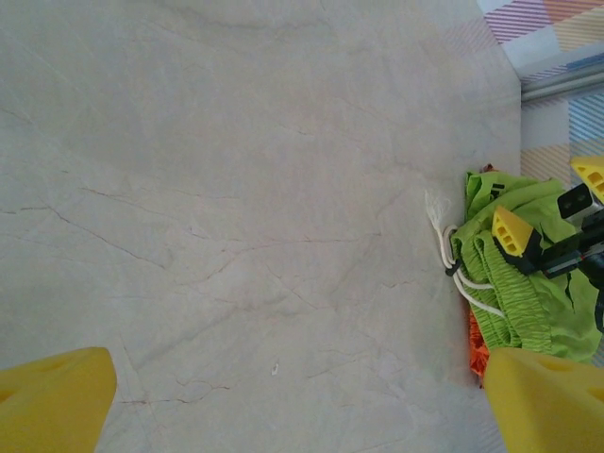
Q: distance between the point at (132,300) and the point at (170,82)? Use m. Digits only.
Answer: 0.118
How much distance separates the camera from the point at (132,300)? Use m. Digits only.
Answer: 0.182
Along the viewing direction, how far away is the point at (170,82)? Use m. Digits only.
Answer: 0.202
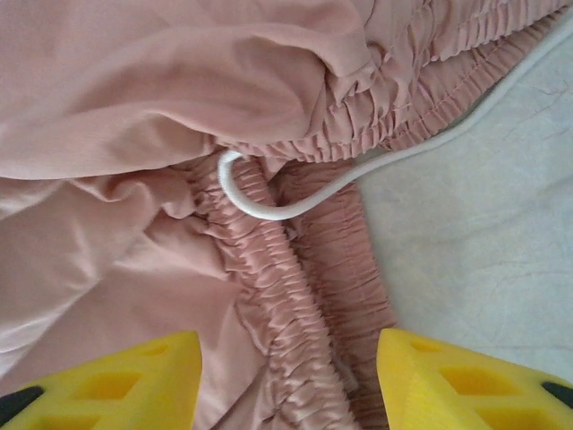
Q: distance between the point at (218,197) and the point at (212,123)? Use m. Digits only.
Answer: 0.044
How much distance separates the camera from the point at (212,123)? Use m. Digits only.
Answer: 0.117
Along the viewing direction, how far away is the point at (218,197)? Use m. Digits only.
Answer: 0.155
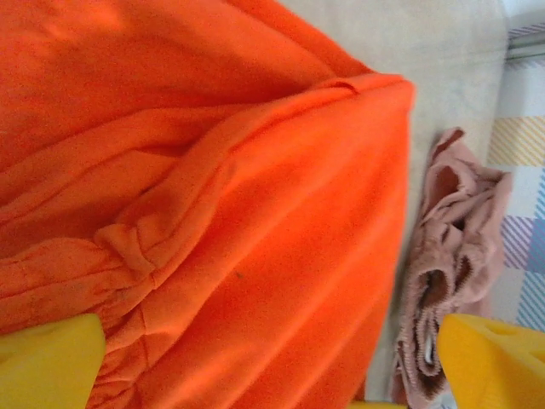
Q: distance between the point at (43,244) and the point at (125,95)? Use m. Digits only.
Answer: 0.056
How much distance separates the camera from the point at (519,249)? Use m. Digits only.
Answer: 0.555
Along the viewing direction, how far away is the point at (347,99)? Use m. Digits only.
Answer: 0.163
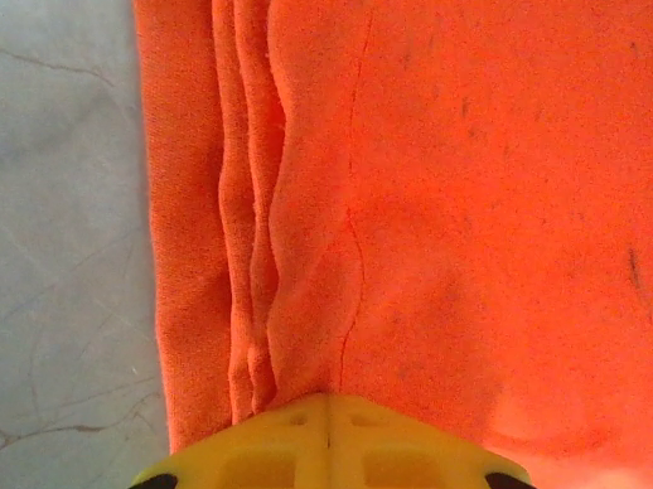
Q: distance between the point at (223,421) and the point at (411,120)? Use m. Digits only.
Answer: 0.064
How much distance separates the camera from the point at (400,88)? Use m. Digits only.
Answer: 0.092
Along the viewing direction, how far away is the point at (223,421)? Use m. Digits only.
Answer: 0.083
